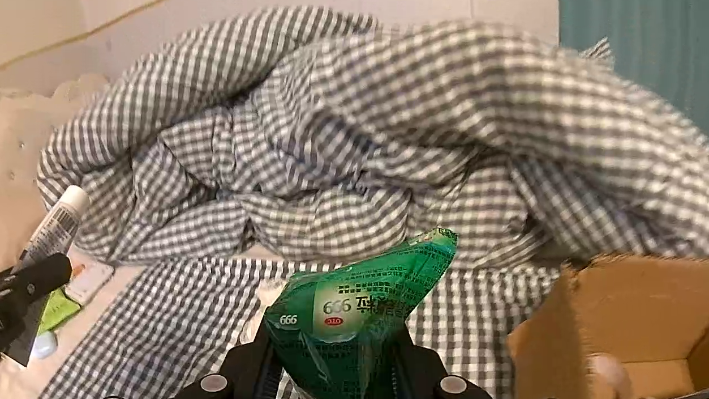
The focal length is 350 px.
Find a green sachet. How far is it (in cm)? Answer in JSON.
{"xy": [331, 326], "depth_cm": 9.2}
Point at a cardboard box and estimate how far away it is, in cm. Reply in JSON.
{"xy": [614, 298], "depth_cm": 24.7}
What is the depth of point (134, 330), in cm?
45.7
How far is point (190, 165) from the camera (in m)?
0.549
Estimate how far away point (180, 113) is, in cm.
49.6
